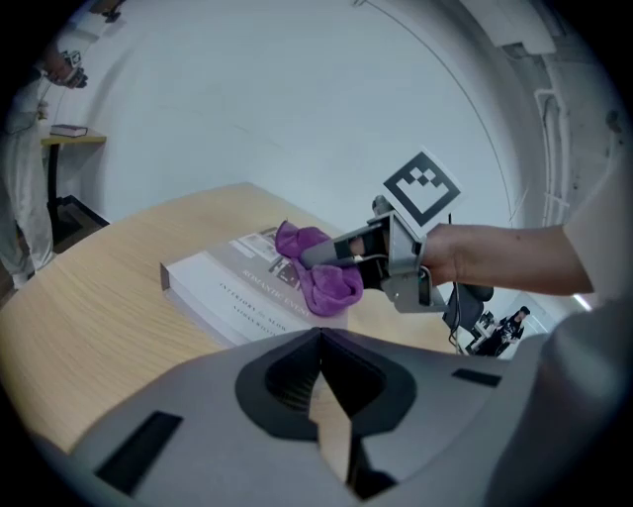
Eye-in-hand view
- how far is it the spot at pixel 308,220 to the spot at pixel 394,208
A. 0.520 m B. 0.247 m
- A. 0.520 m
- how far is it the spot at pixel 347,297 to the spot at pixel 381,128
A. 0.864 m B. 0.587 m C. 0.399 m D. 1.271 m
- A. 0.864 m
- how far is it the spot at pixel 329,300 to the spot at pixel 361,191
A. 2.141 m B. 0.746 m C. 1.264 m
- B. 0.746 m
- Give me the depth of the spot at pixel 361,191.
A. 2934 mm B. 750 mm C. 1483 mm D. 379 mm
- B. 750 mm
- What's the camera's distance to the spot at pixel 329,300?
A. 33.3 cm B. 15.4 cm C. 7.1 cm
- B. 15.4 cm
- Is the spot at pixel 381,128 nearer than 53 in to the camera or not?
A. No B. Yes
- B. Yes
